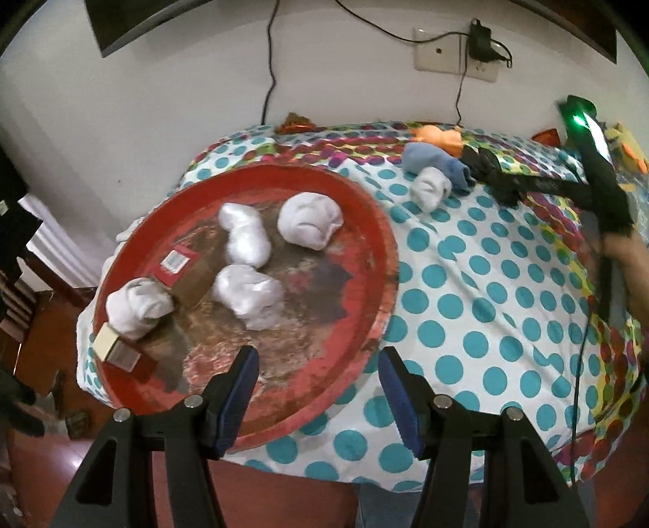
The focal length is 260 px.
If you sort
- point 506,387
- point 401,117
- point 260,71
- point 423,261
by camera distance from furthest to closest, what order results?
point 401,117 > point 260,71 > point 423,261 > point 506,387

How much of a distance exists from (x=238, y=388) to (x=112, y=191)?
789mm

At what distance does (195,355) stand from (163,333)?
0.051 metres

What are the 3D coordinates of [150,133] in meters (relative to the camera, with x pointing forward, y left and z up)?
(0.430, 0.386, 0.302)

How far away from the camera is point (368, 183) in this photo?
11.68 inches

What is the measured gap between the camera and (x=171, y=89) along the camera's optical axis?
0.359m

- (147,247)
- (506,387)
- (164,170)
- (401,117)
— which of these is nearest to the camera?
(506,387)

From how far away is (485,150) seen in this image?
11.57 inches

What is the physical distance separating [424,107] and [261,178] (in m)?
0.341

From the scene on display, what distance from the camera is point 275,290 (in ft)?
0.659

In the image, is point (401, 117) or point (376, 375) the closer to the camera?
point (376, 375)

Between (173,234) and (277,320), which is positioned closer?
(277,320)

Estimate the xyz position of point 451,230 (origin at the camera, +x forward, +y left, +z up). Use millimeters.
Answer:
(257, -139, 38)

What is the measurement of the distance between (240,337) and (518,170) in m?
0.469

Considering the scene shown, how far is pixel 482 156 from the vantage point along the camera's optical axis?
0.290 meters

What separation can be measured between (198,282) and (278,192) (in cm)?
16.2

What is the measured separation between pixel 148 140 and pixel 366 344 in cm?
61.7

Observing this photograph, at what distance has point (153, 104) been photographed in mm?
375

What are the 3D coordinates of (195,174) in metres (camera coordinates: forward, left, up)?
(0.362, 0.205, 0.147)

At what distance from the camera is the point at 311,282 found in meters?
0.237

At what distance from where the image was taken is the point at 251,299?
0.637 feet

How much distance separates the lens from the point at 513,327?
16.9 centimetres

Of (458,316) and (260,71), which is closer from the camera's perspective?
(458,316)
